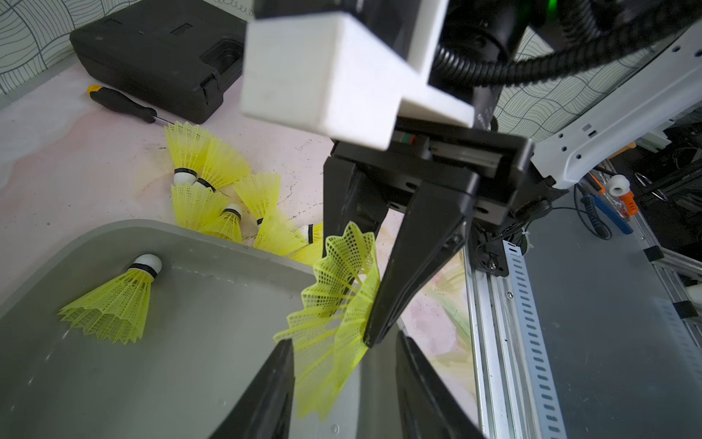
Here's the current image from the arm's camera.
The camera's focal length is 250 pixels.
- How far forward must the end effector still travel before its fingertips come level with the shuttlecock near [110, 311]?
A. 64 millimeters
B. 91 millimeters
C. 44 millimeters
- B
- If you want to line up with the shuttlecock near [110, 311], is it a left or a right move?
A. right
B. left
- B
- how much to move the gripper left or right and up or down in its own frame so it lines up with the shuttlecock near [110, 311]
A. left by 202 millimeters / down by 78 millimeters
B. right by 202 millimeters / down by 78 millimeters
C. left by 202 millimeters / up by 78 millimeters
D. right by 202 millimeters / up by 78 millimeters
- A
